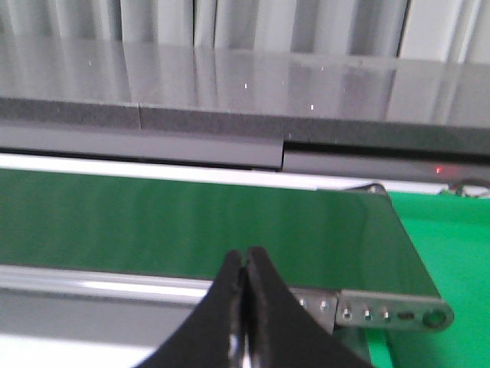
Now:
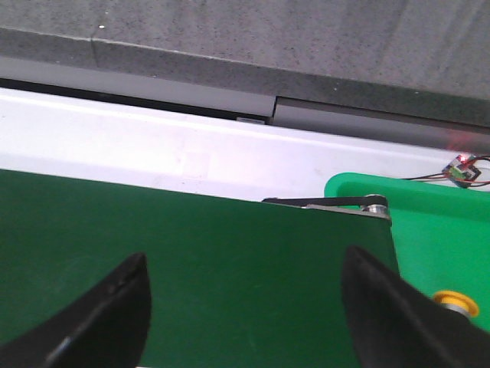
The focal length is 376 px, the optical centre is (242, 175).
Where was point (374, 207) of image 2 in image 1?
[373, 188]
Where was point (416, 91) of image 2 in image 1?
[396, 124]
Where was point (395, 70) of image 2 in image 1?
[375, 115]
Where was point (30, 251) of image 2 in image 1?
[92, 212]
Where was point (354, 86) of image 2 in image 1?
[344, 125]
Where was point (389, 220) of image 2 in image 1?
[387, 197]
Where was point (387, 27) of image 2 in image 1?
[365, 97]
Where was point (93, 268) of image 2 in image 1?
[143, 220]
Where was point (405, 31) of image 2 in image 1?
[379, 99]
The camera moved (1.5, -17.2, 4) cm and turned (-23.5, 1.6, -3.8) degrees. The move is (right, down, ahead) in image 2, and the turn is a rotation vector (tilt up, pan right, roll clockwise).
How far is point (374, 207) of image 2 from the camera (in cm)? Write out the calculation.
Match in image 1: (373, 188)
Lens distortion: small
Without the rotation = (373, 188) rotated by (23.5, -1.6, 3.8) degrees = (374, 37)
Shift in y = 37 - 207 = -170 px
Pixels from centre = 37 - 175 = -138 px
Depth = (focal length * move down - pixels from centre * move ahead) / shift = (376 * (-17.2) - (-138) * 4) / (-170) = (-6467.2 - (-552)) / (-170) = -5915.2 / (-170) = 34.8 cm
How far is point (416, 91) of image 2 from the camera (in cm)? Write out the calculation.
Match in image 1: (396, 124)
Lens distortion: small
Without the rotation = (396, 124) rotated by (23.5, -1.6, 3.8) degrees = (415, -39)
Shift in y = -39 - 91 = -130 px
Pixels from centre = -39 - 175 = -214 px
Depth = (focal length * move down - pixels from centre * move ahead) / shift = (376 * (-17.2) - (-214) * 4) / (-130) = (-6467.2 - (-856)) / (-130) = -5611.2 / (-130) = 43.2 cm
